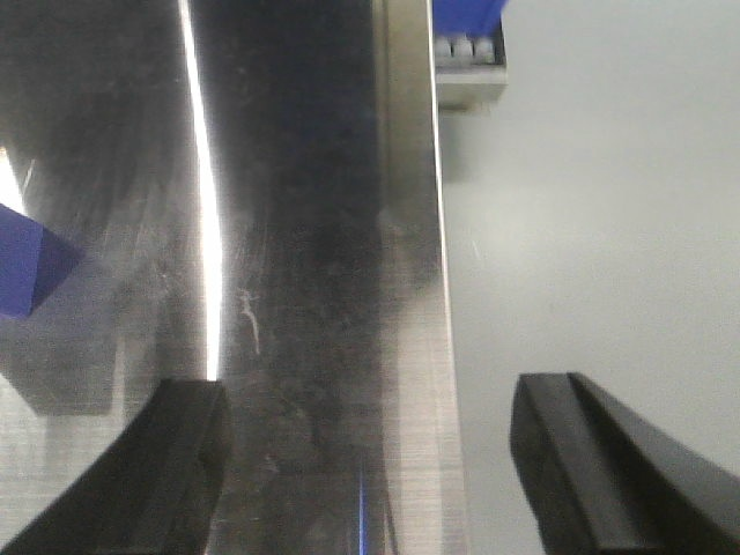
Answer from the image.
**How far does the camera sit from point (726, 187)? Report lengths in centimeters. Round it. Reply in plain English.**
The camera is separated from point (726, 187) by 113 cm.

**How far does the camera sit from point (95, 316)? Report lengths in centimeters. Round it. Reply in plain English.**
The camera is separated from point (95, 316) by 26 cm.

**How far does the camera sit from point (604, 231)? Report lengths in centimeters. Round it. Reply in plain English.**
The camera is separated from point (604, 231) by 95 cm.

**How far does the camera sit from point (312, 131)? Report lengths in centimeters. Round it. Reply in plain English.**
The camera is separated from point (312, 131) by 28 cm.

